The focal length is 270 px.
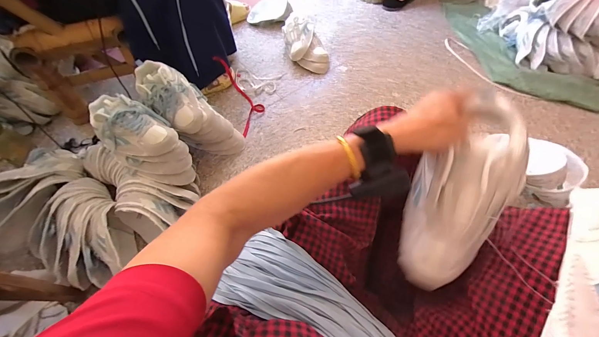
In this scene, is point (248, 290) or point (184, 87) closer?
point (248, 290)

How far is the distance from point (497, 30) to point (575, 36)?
30.3 centimetres

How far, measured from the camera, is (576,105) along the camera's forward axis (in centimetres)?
103.3

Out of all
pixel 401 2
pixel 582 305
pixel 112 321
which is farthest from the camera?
pixel 401 2

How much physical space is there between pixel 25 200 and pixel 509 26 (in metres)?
1.855

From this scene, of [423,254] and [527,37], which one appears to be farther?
[527,37]

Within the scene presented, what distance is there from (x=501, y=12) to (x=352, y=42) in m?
0.672

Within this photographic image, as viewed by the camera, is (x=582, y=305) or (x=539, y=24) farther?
(x=539, y=24)

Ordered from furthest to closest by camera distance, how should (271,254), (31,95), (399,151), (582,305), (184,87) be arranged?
(31,95) > (184,87) > (271,254) > (399,151) > (582,305)

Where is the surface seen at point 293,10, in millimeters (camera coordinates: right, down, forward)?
(-28, -792, 1352)

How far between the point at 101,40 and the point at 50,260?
62.3 centimetres

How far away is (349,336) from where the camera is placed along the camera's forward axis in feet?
0.923

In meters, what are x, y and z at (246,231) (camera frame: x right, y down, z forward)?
(-0.053, 0.063, 0.266)

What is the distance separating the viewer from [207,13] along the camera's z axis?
887mm

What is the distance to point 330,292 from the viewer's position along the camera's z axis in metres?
0.326

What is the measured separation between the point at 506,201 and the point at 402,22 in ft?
4.205

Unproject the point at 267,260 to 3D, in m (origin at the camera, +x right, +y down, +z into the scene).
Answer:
(-0.043, 0.123, 0.361)

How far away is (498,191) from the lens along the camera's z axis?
1.038ft

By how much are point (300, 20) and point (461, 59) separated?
2.386 feet

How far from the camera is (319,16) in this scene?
1.357m

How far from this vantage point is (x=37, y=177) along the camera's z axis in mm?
692

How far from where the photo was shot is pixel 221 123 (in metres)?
0.843

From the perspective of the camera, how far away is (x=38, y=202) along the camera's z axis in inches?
27.21
